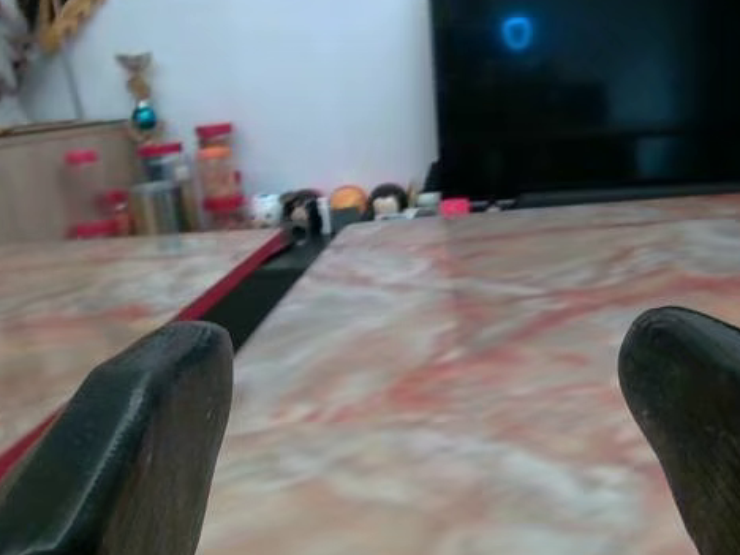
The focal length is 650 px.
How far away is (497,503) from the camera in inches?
11.56

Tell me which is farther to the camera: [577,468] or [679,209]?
[679,209]

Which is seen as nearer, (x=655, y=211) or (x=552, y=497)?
(x=552, y=497)

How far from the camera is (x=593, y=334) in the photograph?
1.521ft

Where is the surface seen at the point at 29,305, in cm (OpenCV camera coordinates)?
(-37.7, 3.2, 72.2)

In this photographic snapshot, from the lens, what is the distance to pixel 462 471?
1.057ft

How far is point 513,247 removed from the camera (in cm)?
72.6

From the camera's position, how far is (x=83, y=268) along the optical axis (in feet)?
2.821

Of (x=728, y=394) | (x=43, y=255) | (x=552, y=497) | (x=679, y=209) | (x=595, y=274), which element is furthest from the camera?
(x=43, y=255)

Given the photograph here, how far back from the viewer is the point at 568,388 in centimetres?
39.1

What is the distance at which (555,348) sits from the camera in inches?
17.74

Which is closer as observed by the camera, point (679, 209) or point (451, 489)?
point (451, 489)

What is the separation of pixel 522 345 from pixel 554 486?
16.9 centimetres

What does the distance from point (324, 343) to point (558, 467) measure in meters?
0.240

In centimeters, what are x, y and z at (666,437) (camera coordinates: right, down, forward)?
(4.3, 2.3, 9.2)

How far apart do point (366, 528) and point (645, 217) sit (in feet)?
2.124

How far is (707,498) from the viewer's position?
0.267 feet

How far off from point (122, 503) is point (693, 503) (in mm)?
72

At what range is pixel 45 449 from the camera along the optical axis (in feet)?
0.212

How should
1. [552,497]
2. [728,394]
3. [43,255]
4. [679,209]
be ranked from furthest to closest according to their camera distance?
[43,255] > [679,209] > [552,497] > [728,394]

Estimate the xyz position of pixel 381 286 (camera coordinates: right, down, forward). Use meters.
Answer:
(0.012, 0.010, 0.642)

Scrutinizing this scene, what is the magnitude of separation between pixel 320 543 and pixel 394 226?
0.651 meters

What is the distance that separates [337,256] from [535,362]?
388 millimetres
